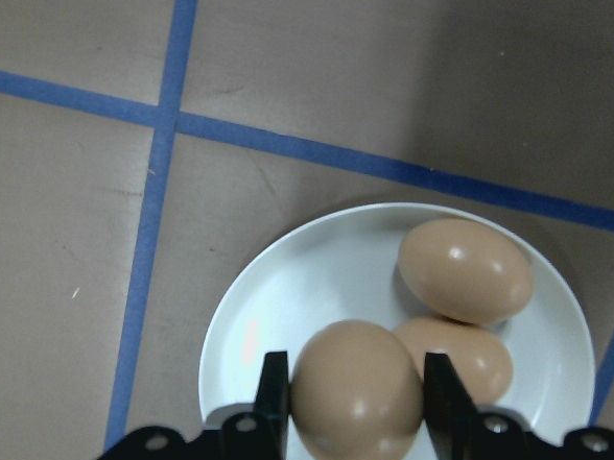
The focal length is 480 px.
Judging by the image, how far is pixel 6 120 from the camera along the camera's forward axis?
223 mm

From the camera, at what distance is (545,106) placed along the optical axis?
21.3 centimetres

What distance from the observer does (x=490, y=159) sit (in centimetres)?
21.9

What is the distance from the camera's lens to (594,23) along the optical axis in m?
0.20

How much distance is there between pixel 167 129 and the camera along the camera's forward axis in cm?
22.2

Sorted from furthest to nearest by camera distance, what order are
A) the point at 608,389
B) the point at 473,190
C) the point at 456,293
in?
1. the point at 608,389
2. the point at 473,190
3. the point at 456,293

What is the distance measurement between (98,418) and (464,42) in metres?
0.26

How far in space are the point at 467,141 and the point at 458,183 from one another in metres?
0.02

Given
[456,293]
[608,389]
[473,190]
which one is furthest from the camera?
[608,389]

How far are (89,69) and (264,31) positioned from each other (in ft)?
0.27

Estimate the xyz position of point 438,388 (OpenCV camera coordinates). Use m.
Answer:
(0.035, 0.042, 0.129)

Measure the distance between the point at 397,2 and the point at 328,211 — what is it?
9.6 centimetres

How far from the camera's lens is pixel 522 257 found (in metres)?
0.20

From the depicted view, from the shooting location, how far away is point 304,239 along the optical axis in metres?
0.22

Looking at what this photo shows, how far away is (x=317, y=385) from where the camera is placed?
14.0cm

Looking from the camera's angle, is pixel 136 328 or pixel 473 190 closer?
pixel 473 190

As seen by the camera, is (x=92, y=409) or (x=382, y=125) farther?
(x=92, y=409)

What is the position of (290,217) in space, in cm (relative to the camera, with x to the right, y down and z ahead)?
(-0.8, -0.6, 22.9)

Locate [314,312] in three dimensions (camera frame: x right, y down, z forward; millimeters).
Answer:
(4, 40, 234)

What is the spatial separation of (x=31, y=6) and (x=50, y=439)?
0.22 m

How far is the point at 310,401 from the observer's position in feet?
0.46

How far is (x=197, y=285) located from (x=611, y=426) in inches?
8.81

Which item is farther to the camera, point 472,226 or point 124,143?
point 124,143
